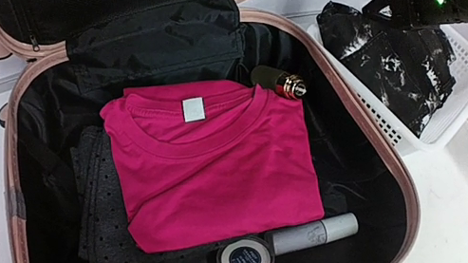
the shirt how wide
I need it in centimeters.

23.5

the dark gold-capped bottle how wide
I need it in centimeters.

3.3

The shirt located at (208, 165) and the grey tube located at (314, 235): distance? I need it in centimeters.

15.1

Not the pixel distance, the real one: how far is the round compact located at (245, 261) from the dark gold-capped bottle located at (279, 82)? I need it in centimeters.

23.6

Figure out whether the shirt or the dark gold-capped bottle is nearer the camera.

shirt

